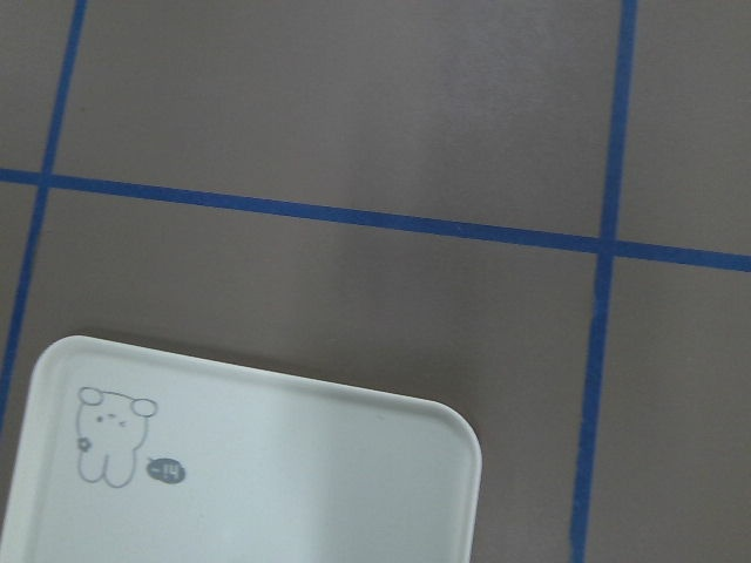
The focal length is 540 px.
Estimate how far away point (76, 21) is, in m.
0.42
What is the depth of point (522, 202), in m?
0.35
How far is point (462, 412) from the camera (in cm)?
34.7
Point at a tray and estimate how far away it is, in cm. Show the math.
Pixel: (160, 456)
Edge pixels: (19, 449), (479, 449)
Span in pixels = 479 − 19 = 460 px
True span ≈ 31.8 cm
Depth = focal length × true span ÷ span in pixels = 540 × 31.8 ÷ 460 = 37.3 cm
